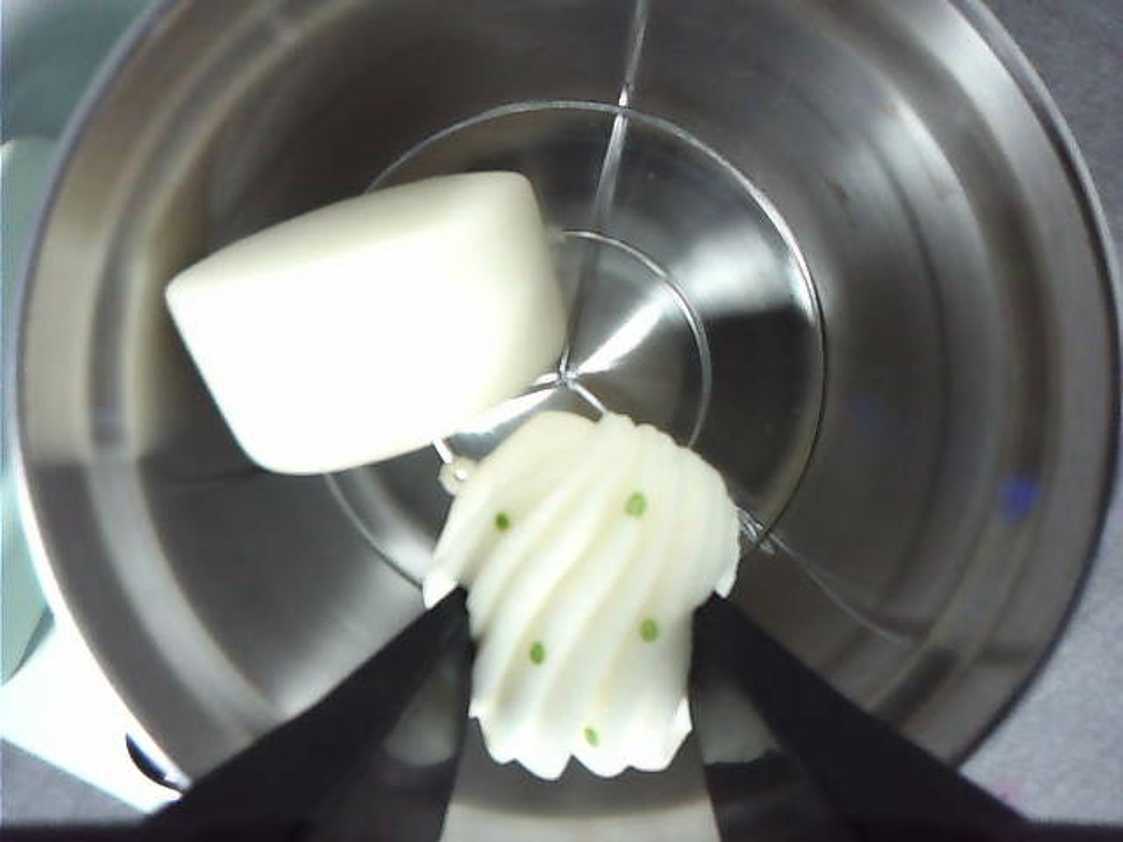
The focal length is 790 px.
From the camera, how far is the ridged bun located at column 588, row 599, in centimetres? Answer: 10 centimetres.
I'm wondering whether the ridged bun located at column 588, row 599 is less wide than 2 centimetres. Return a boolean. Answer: False
